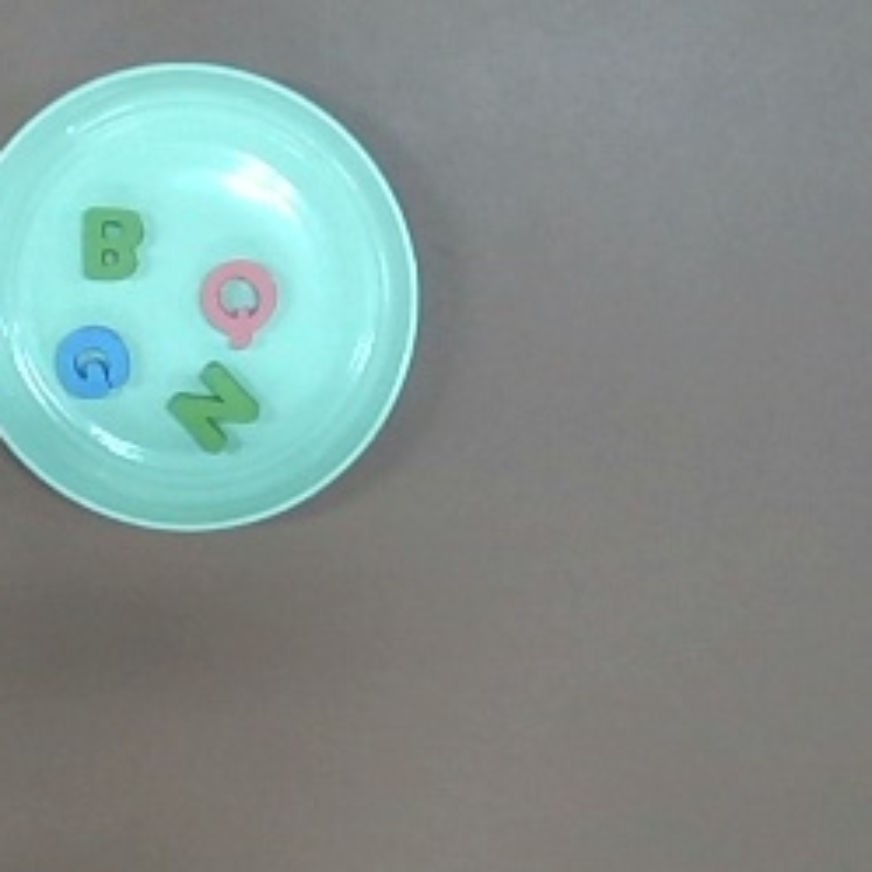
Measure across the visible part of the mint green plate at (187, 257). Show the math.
Actual span: about 19.8 cm
Edges: (185, 64), (185, 530)
Span in pixels = 530 - 64 = 466 px
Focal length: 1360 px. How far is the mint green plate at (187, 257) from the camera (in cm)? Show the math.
Depth = focal length * actual span / span in pixels = 1360 * 19.8 / 466 = 57.8 cm
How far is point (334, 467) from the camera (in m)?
0.58
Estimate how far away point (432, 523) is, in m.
0.61
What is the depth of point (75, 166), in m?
0.59
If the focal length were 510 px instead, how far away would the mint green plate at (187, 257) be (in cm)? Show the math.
Depth = focal length * actual span / span in pixels = 510 * 19.8 / 466 = 21.7 cm
